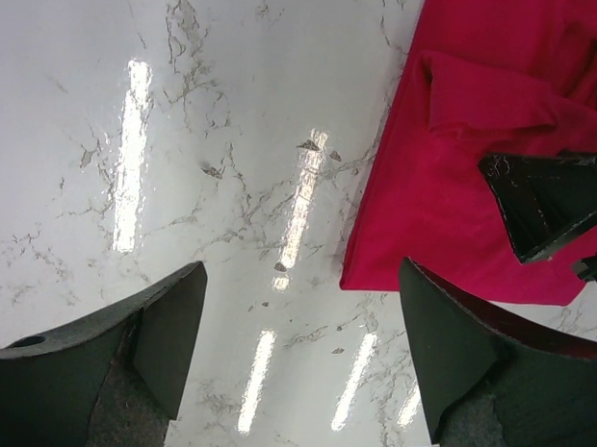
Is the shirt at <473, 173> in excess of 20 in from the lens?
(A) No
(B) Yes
(A) No
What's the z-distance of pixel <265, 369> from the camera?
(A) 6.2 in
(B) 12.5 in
(B) 12.5 in
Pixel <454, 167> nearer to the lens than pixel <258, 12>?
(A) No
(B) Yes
(A) No
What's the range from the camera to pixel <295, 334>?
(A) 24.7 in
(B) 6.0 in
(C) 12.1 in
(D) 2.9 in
(C) 12.1 in
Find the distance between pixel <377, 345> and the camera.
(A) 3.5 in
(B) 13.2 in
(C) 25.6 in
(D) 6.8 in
(B) 13.2 in
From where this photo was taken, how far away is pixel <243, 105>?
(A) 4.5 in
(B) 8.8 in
(B) 8.8 in
